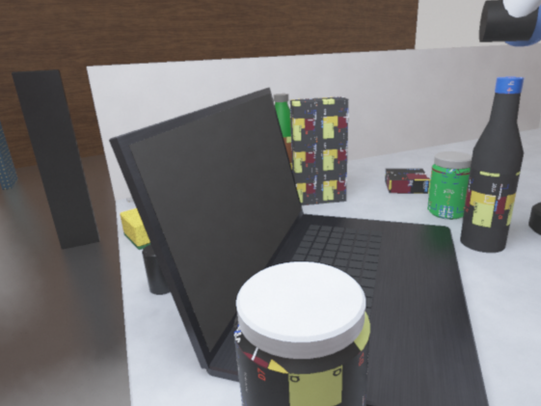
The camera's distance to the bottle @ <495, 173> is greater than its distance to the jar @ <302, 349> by 28.7 cm.
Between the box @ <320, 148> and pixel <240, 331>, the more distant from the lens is the box @ <320, 148>.
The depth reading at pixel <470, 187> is 52.1 cm.
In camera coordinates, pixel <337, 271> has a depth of 25.1 cm.
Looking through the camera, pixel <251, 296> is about 23.1 cm away.
